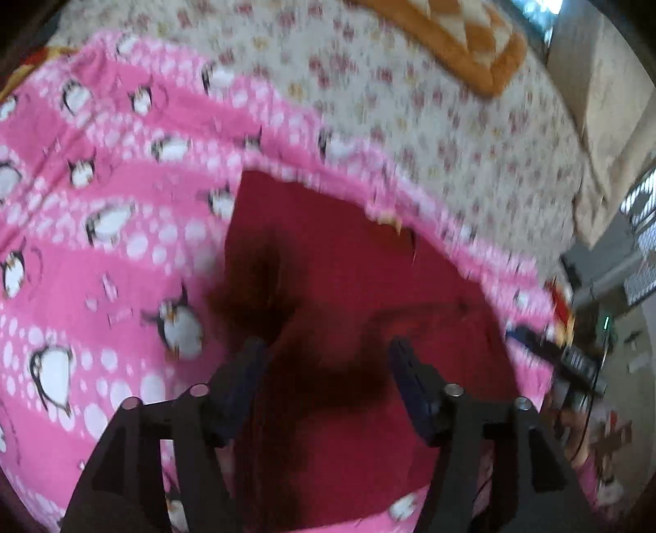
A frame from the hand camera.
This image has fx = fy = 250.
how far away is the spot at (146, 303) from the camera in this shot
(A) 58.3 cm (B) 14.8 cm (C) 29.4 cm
B
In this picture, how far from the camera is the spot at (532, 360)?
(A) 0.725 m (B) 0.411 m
B
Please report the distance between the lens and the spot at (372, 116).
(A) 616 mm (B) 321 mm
B
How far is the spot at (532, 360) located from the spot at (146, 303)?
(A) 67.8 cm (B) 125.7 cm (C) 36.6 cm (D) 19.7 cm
A
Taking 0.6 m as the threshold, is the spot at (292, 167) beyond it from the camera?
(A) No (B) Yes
A
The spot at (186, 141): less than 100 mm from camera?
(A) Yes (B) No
B
